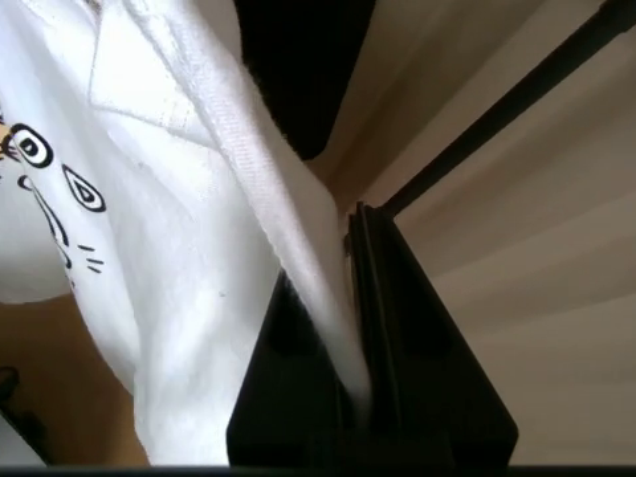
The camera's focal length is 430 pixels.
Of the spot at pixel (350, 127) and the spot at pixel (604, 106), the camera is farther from the spot at pixel (350, 127).
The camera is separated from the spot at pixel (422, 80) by 66 cm.
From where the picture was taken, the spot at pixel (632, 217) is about 56 cm away.
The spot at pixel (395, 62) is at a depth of 67 cm.
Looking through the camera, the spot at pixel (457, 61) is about 59 cm away.
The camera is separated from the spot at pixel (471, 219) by 79 cm.
